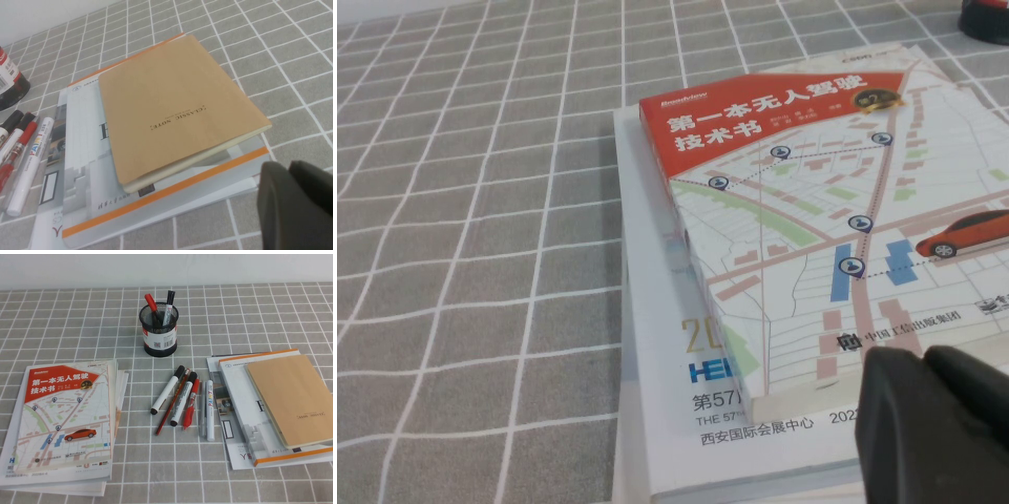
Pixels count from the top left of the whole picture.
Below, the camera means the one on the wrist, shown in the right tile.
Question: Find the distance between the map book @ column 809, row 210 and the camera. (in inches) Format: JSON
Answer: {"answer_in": 11.7}

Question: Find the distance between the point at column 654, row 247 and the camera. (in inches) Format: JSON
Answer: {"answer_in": 12.8}

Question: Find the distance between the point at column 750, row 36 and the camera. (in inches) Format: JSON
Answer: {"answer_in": 21.4}

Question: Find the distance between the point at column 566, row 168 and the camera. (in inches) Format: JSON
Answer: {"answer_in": 17.0}

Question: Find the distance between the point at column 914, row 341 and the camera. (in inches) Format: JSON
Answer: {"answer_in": 9.2}

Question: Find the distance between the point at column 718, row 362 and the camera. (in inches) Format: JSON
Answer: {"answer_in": 10.3}

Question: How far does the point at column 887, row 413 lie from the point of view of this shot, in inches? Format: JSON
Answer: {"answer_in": 3.6}

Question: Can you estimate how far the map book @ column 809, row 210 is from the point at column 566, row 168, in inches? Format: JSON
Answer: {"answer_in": 7.6}

